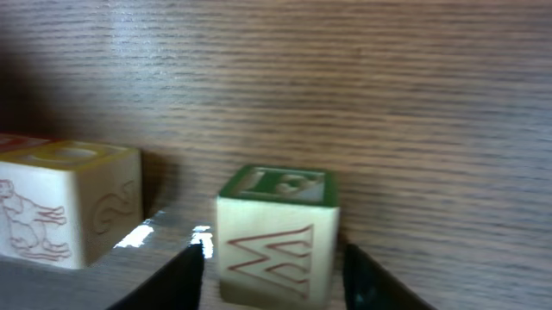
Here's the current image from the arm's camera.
[request] how should the end effector move to reach the animal drawing at (33, 218), relative to itself
Measure in centimetres.
[reply] 6.7 cm to the left; 2.3 cm up; 1.0 cm back
[request] In the tool frame, what's the up-or-down component of the offset to the cube at (277, 201) from the tool axis? Measure in centimetres.
[reply] 3.3 cm up
